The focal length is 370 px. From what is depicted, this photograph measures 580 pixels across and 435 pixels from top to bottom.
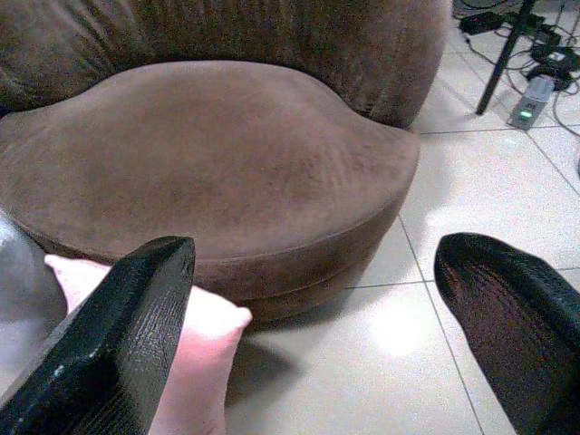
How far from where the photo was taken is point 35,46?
0.665m

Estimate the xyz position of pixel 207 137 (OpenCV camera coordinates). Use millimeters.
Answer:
(-130, -131, 606)

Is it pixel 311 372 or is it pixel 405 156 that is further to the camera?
pixel 311 372

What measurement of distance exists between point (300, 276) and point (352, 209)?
14.6 centimetres

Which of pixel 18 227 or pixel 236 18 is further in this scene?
pixel 236 18

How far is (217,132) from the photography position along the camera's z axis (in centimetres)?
61.5

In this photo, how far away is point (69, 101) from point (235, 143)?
0.379 meters

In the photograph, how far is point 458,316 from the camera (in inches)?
3.76

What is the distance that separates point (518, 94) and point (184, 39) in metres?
1.277

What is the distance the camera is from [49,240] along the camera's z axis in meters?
0.544

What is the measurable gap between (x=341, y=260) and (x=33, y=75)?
658 mm

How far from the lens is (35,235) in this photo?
0.551 metres

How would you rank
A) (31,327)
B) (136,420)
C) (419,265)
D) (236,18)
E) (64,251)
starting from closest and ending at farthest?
(136,420) < (64,251) < (31,327) < (236,18) < (419,265)

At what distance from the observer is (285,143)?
0.605 m

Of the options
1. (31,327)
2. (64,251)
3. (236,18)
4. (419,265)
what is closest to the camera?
(64,251)

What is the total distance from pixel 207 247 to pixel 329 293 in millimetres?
327

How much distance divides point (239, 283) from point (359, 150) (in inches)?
11.70

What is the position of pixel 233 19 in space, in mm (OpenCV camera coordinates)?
(-111, -417, 771)

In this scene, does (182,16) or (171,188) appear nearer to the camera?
(171,188)

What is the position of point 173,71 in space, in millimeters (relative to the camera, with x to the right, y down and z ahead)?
(-242, -314, 787)

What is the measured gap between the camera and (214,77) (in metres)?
0.754

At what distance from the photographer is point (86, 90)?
77.2 cm

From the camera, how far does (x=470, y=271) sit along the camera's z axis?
8.5 centimetres
